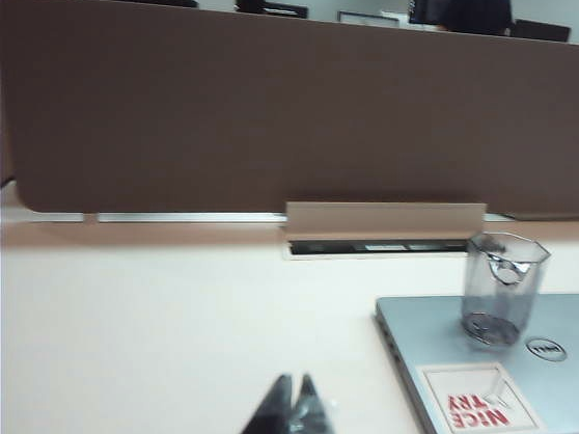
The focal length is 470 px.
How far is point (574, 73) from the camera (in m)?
0.836
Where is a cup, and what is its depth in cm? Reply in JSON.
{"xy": [505, 264], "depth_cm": 46.4}
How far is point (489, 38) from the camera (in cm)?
78.4
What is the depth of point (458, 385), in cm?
44.4
